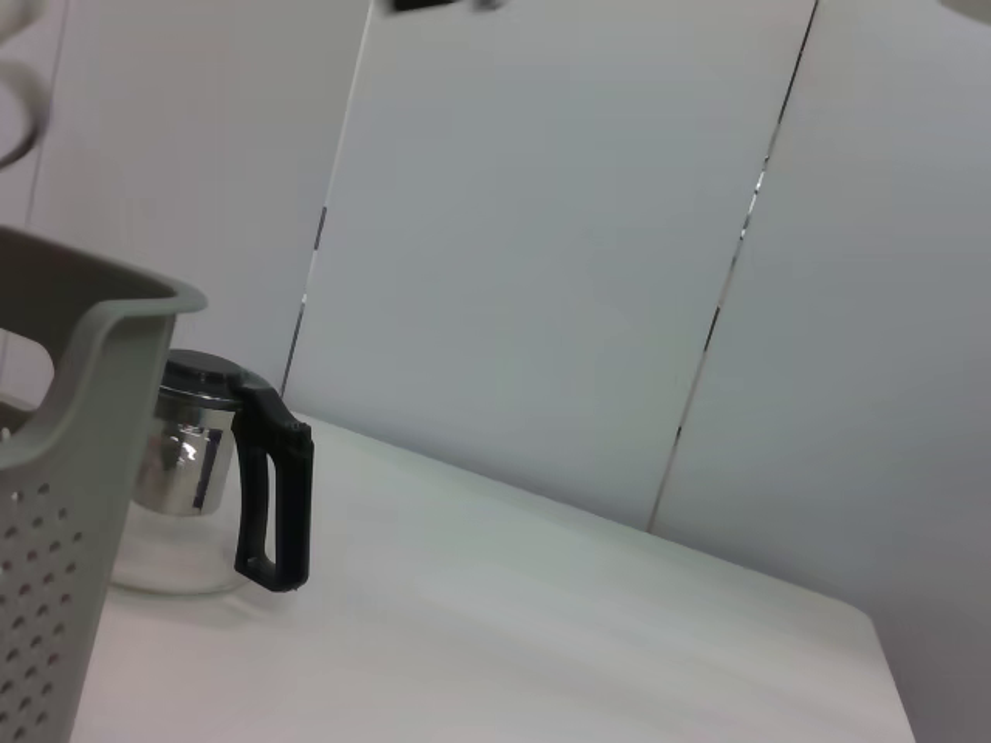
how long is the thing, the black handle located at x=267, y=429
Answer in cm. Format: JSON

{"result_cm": 10.8}

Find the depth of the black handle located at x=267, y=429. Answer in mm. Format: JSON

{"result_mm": 491}

